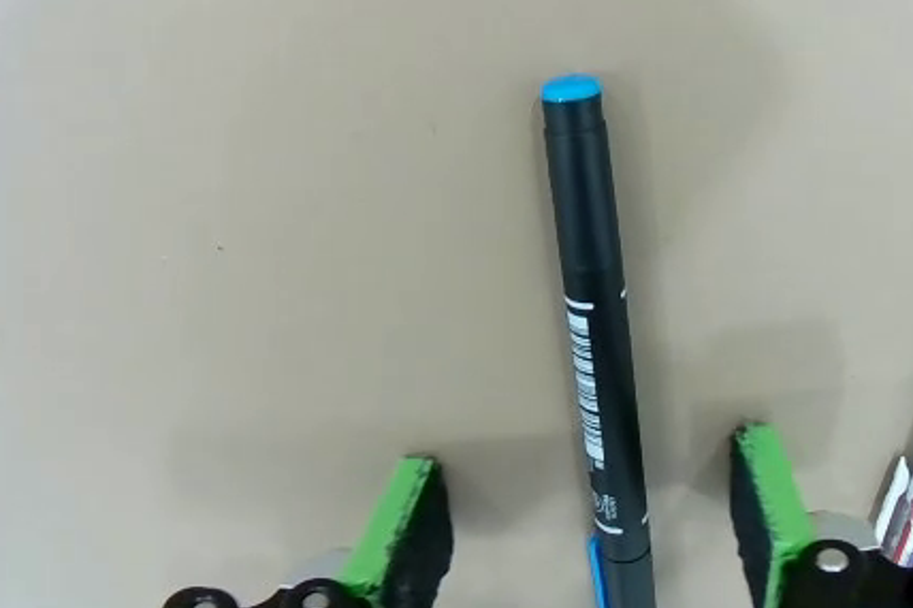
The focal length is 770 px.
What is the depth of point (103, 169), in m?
0.120
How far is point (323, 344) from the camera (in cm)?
13.7
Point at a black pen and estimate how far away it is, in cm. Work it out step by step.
Position in the image: (594, 363)
Edges: (573, 366), (633, 360)
Span in the image = sqrt((633 - 573)**2 + (366 - 360)**2) = 60 px
Actual span ~ 1.0 cm
Depth = focal length * actual span / span in the image = 770 * 1.0 / 60 = 12.8 cm
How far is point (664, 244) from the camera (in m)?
0.131
